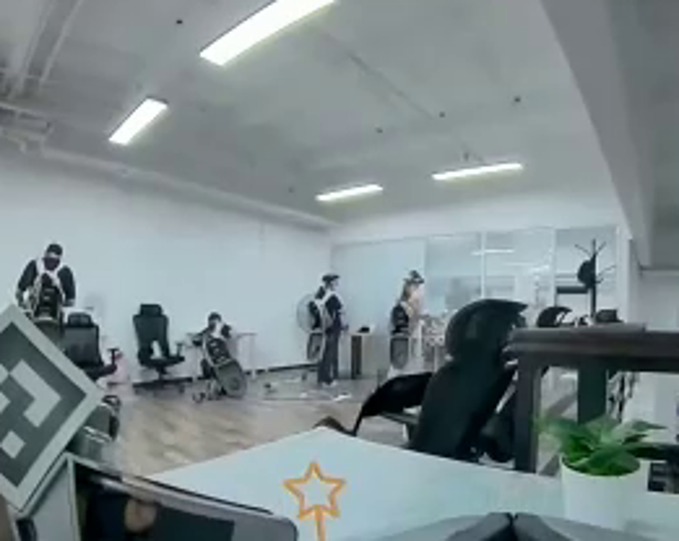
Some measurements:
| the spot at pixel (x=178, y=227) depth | 20.2 feet |
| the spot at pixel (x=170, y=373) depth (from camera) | 19.7 feet |
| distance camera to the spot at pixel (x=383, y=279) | 20.0 feet |
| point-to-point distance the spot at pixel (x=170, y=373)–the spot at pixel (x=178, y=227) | 6.7 feet |
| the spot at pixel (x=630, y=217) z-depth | 10.3 feet |
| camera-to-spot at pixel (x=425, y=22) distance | 10.5 feet |
